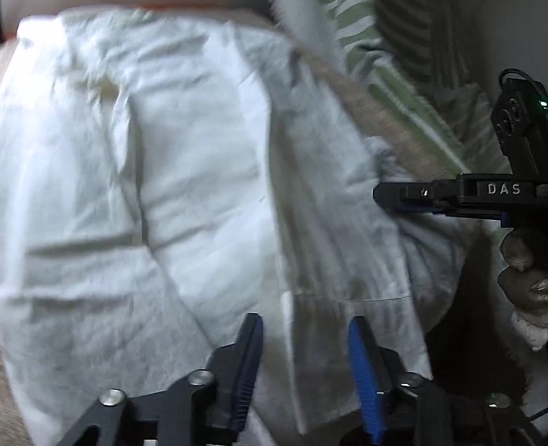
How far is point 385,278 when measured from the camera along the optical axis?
0.623 feet

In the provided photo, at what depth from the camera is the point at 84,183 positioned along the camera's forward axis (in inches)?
5.45

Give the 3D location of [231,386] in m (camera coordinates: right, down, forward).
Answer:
(-0.013, 0.045, 0.075)

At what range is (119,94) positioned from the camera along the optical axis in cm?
19.5

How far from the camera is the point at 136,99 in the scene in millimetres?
226

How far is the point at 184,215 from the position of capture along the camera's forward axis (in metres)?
0.171

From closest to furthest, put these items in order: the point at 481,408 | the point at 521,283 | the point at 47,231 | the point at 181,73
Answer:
the point at 481,408, the point at 47,231, the point at 521,283, the point at 181,73

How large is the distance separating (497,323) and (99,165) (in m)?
0.484

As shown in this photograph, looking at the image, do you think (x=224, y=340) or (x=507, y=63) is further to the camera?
(x=507, y=63)

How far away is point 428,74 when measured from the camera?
23.19 inches

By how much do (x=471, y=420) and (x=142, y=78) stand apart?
327 mm

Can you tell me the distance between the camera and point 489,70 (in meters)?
0.854

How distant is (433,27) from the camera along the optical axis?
0.558 meters

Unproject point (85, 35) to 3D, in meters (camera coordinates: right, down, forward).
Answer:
(-0.247, -0.242, 0.275)

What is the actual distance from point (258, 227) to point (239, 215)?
17mm

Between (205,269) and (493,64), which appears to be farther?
(493,64)

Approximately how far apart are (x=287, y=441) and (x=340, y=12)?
0.580m

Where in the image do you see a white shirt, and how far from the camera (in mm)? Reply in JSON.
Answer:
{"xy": [129, 198], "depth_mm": 154}
